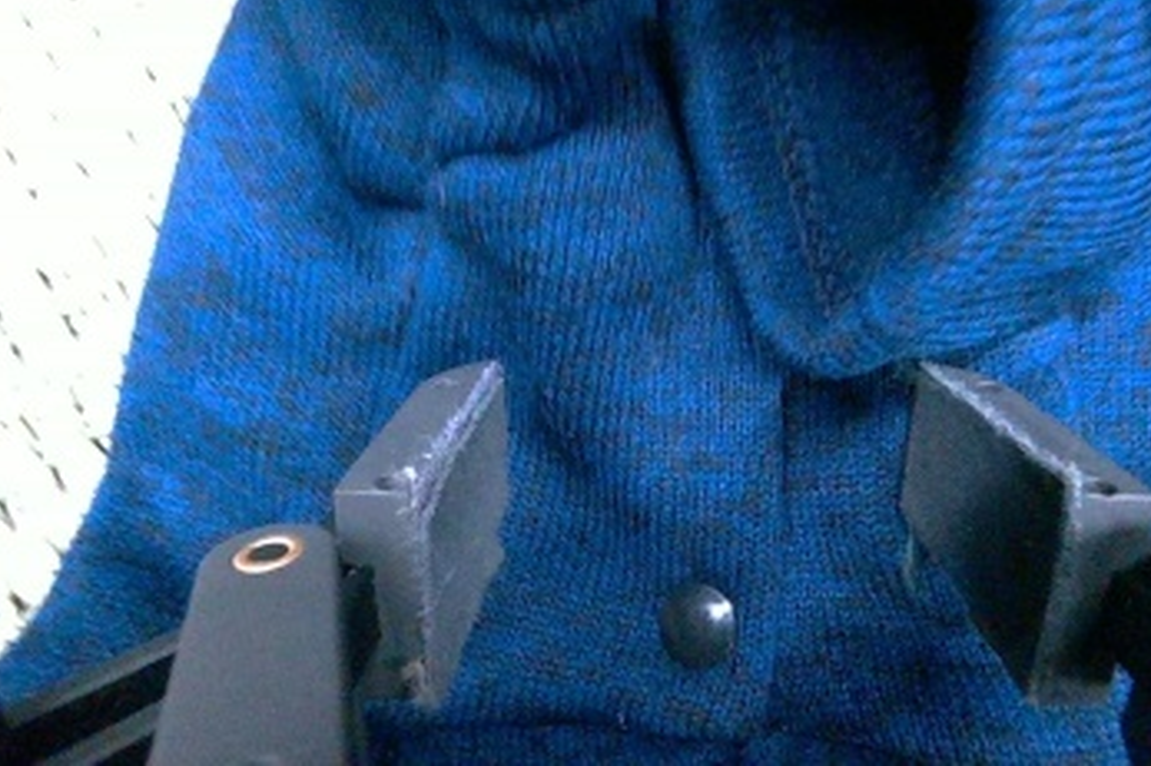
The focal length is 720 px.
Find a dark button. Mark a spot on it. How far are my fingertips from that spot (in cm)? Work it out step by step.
Where the fingertips would meet: at (709, 409), depth: about 11.2 cm
Dark button: at (698, 621), depth: about 12.0 cm
Forward = object depth - fingertip depth = 12.0 - 11.2 = 0.8 cm
Right of the fingertips: about -0.1 cm
Down from the fingertips: about 3.6 cm
Distance = sqrt(forward^2 + right^2 + down^2) = sqrt(0.8^2 + (-0.1)^2 + 3.6^2) = 3.7 cm
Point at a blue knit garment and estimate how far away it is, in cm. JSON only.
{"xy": [638, 220], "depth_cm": 12.3}
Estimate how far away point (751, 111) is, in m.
0.120
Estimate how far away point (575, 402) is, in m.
0.123
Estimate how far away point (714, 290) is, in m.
0.126
